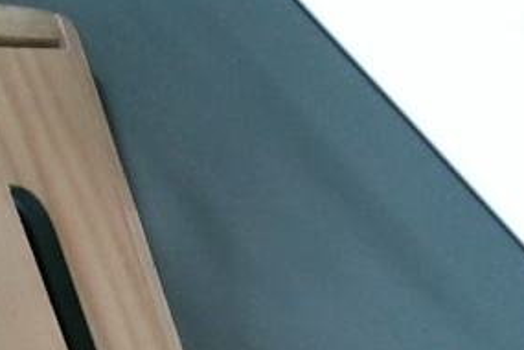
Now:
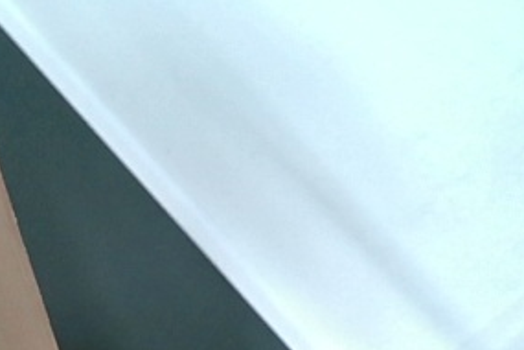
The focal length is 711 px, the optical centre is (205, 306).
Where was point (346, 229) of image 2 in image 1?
out of view
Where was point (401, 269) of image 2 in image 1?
out of view
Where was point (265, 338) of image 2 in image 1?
[491, 243]
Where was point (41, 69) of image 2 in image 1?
out of view
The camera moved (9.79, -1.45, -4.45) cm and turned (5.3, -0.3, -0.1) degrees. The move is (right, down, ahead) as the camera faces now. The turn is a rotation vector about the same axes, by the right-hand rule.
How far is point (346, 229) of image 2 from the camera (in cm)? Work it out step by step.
In image 1: out of view, so can't triangulate
Depth by eye ≈ 33.0 cm
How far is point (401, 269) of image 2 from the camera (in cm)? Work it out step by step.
In image 1: out of view, so can't triangulate
Depth by eye ≈ 32.4 cm
